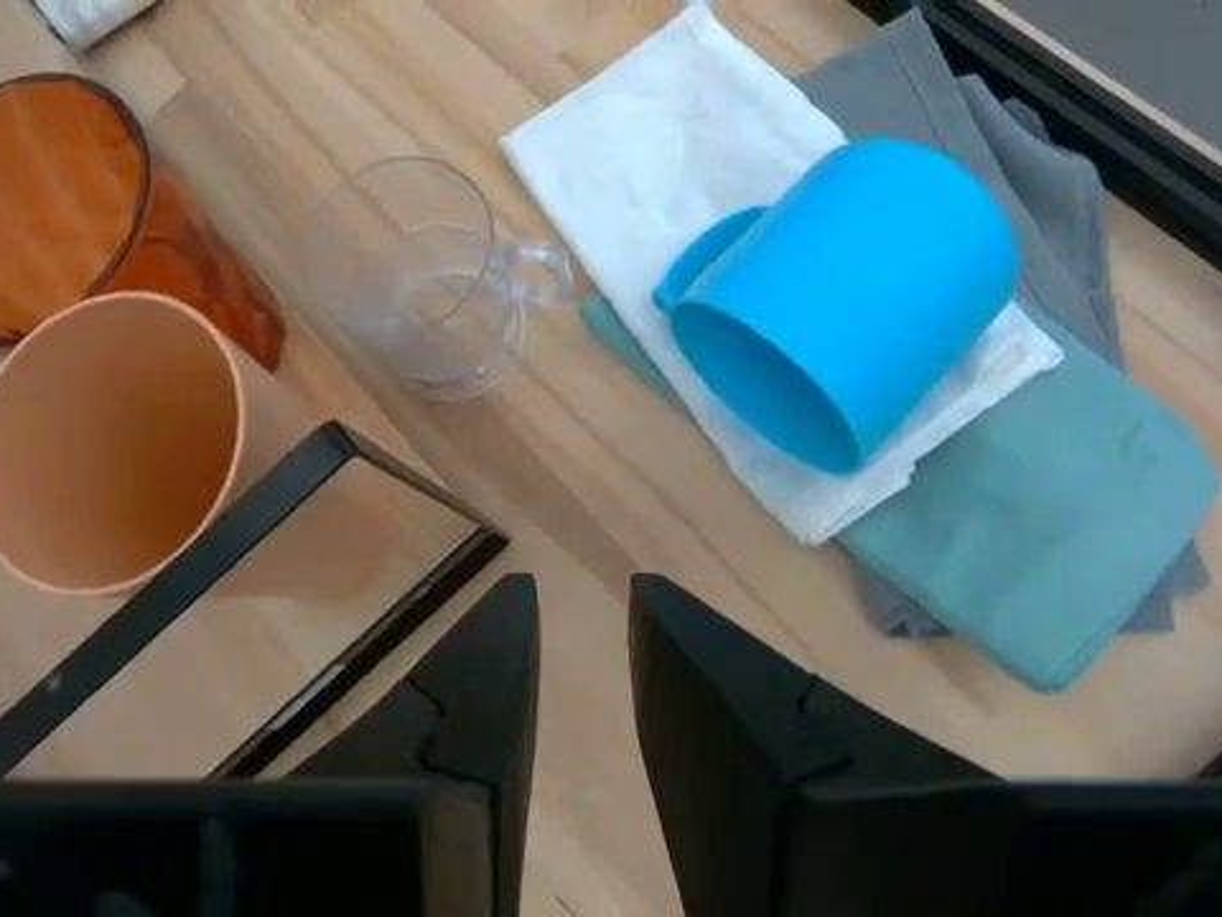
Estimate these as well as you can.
<question>open gripper how much for the bright blue mug?</question>
<answer>11.2 centimeters</answer>
